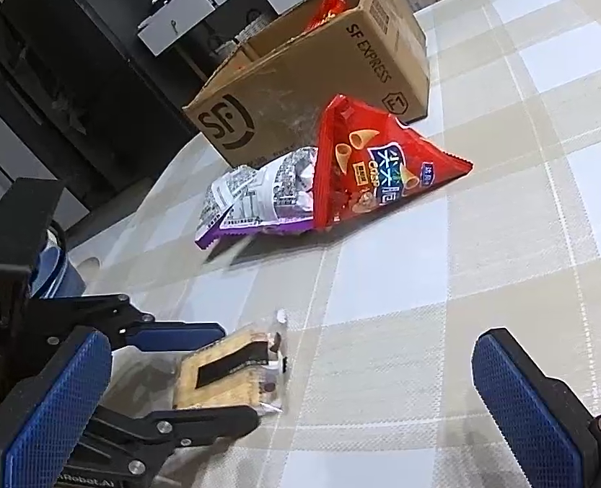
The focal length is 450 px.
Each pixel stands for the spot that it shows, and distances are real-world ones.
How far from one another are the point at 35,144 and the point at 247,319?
3.22 m

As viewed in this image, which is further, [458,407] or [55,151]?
[55,151]

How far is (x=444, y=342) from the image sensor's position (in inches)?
8.35

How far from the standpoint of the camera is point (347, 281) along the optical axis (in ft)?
0.93

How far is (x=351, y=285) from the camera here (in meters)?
0.28

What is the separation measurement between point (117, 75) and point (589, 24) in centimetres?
232.6

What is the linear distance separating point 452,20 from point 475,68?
14.7 centimetres

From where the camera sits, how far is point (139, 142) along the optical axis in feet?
8.17

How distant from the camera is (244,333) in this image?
0.825ft

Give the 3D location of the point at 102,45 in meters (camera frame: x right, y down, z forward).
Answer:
(-1.045, -1.026, 1.983)

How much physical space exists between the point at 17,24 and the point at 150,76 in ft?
3.18

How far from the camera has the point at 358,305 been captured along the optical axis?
0.867 ft

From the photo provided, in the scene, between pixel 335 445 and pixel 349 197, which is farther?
pixel 349 197

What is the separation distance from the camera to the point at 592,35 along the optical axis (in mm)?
283

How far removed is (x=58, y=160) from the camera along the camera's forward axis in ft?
9.40

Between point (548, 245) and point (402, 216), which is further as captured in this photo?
point (402, 216)

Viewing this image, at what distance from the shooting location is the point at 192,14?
5.871ft

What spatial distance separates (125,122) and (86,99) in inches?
11.87

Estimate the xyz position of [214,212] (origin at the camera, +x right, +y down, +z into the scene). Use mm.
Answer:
(-75, -27, 380)

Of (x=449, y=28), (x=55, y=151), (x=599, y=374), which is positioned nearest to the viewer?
(x=599, y=374)

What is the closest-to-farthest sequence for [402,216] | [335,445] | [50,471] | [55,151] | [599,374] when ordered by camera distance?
[50,471]
[599,374]
[335,445]
[402,216]
[55,151]

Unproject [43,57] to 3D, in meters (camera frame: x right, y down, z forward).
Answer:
(-1.526, -1.078, 2.122)

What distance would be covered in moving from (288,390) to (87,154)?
2.96 meters
